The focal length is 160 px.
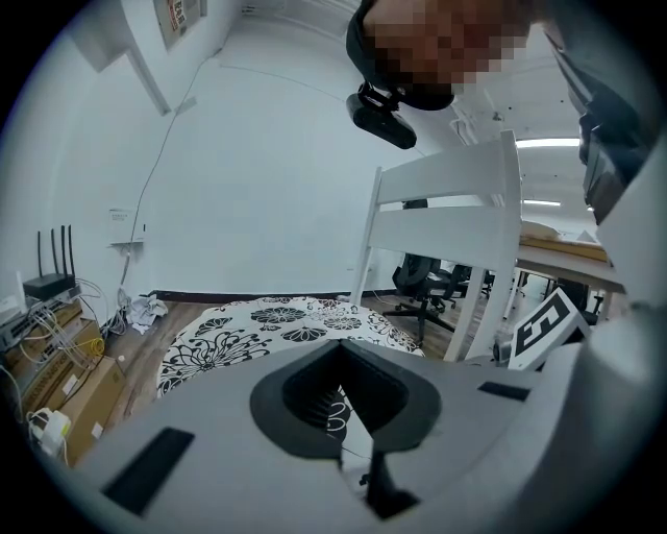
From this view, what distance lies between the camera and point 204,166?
80.6cm

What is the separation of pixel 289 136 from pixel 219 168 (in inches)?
23.14

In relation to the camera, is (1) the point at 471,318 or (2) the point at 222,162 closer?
(1) the point at 471,318

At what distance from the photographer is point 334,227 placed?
137.8 cm

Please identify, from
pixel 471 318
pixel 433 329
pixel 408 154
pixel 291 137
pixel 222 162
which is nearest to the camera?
pixel 471 318

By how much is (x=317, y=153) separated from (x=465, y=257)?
1366 millimetres

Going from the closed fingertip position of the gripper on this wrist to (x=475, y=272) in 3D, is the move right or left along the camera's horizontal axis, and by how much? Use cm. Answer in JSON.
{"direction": "right", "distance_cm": 21.2}

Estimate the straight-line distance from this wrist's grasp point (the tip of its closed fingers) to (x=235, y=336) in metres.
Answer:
0.18

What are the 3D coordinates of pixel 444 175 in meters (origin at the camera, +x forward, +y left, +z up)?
(0.243, -0.212, 0.174)

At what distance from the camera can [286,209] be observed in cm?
115.4

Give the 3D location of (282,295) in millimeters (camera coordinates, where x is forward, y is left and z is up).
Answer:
(1297, 438, -253)

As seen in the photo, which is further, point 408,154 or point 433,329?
point 408,154

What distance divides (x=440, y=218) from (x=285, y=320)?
1.113 ft

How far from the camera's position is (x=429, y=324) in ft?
3.92

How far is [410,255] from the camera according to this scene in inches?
40.71

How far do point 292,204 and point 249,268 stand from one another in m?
0.59

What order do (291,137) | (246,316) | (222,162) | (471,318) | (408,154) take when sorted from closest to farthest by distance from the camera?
(471,318)
(246,316)
(222,162)
(291,137)
(408,154)

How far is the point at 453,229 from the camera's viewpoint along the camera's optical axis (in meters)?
0.23

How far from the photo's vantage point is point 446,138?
1.95m

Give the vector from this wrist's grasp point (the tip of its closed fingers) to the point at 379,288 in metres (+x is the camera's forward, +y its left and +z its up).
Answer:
(1.692, -0.527, -0.210)

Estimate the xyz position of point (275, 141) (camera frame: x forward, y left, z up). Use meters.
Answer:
(0.983, 0.450, 0.958)

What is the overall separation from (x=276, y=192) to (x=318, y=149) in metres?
0.52

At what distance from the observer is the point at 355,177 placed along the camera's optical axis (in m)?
1.36

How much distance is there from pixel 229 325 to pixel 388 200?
0.43m

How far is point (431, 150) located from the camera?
5.952 ft

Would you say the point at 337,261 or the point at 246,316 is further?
the point at 337,261

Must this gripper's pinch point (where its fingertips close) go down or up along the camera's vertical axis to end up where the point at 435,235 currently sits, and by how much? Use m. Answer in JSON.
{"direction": "up", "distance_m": 0.111}
